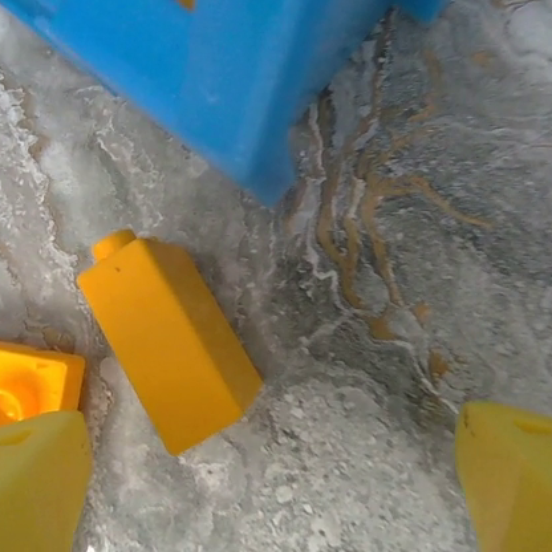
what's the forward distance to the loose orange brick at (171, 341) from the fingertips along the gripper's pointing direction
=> Estimated 0.3in.
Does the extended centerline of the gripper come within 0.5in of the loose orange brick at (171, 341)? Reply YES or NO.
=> NO
